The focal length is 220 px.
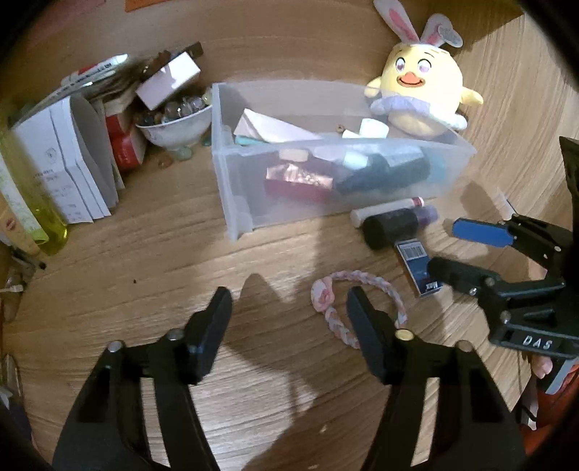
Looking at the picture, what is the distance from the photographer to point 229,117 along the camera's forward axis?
9.16 inches

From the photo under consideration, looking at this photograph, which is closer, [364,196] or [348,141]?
[348,141]

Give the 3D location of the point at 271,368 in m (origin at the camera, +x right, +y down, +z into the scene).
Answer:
(-0.011, 0.078, 0.112)

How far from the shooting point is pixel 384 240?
0.495 feet

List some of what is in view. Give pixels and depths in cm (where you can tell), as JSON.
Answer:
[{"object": "braided pink hair tie", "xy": [323, 293]}, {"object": "worktop", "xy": [145, 272], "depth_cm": 14.2}]

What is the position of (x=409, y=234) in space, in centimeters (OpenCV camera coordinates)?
(9.9, 0.1, 16.4)

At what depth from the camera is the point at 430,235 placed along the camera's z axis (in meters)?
0.183

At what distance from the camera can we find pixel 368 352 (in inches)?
2.85

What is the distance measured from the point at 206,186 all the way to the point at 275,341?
0.514 ft

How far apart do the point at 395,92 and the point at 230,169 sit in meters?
0.294

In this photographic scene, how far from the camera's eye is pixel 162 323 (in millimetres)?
121

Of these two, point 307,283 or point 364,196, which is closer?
point 307,283

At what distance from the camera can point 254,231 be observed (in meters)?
0.173

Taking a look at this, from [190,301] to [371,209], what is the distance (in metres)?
0.156

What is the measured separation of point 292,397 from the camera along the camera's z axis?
4.00 inches

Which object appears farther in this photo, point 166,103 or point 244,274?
point 166,103

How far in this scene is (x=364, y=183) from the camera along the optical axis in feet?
0.542

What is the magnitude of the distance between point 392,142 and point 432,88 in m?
0.229
